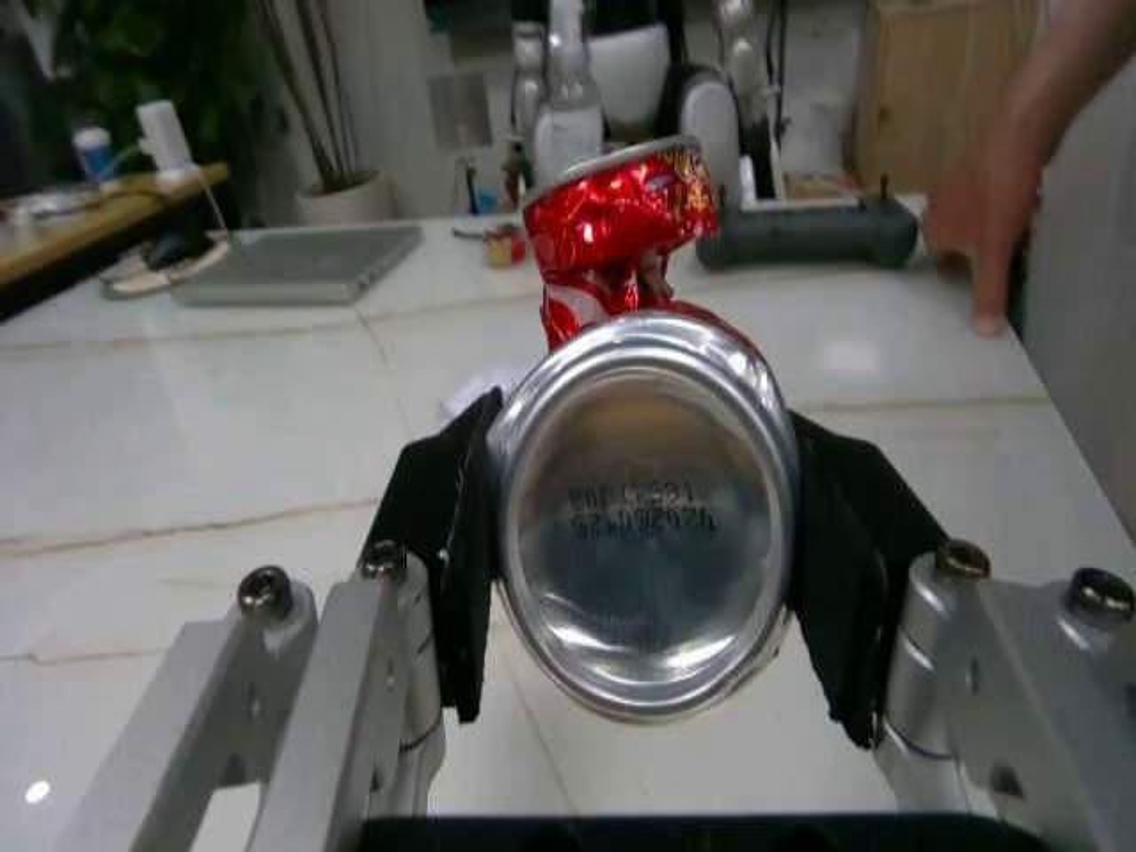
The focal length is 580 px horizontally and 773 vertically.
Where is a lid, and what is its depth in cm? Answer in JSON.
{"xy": [645, 448], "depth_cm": 11.0}
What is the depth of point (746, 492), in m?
0.108
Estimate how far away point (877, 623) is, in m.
0.086
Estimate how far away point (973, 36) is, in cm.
160.2
